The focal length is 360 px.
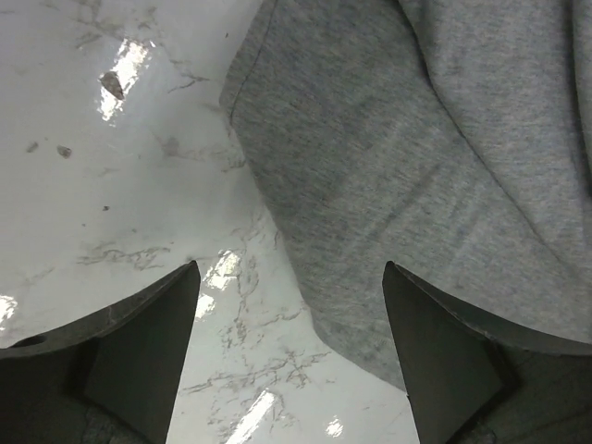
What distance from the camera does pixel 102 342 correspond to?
75 millimetres

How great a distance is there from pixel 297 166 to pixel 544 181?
0.140 metres

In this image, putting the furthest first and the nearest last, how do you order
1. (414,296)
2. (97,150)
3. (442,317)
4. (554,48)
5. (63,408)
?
1. (554,48)
2. (97,150)
3. (414,296)
4. (442,317)
5. (63,408)

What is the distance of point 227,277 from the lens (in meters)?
0.180

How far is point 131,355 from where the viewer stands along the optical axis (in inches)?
3.48

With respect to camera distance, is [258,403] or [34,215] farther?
[258,403]

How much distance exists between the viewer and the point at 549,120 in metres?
0.185

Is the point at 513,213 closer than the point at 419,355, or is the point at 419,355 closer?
the point at 419,355

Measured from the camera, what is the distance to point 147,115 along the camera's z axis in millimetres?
146

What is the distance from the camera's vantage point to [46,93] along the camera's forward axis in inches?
5.38

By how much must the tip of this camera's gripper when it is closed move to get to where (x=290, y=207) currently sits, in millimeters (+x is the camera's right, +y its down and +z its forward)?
(0, -28, 24)

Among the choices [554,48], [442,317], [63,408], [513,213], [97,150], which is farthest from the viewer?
[513,213]

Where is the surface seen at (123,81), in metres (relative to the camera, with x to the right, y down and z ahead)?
(-0.067, -0.055, 0.140)

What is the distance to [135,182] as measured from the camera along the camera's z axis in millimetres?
155

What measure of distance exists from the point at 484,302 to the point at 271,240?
0.141 m

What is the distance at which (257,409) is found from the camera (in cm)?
21.5

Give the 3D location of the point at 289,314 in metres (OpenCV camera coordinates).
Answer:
(-0.003, 0.050, 0.195)

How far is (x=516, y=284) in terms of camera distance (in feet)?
0.725

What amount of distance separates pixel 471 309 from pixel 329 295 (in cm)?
10.7

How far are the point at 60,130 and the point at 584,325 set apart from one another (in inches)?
12.98

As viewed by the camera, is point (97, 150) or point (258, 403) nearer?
point (97, 150)

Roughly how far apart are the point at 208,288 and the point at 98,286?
0.051 metres

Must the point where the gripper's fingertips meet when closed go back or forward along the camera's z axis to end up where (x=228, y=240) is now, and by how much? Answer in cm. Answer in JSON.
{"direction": "forward", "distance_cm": 2.4}

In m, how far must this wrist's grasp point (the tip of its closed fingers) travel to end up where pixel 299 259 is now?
0.036

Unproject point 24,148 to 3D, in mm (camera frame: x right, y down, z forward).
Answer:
(-107, -30, 142)

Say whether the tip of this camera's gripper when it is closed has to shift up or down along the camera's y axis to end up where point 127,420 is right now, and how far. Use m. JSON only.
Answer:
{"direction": "down", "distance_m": 0.027}

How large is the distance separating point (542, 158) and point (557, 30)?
2.43 inches
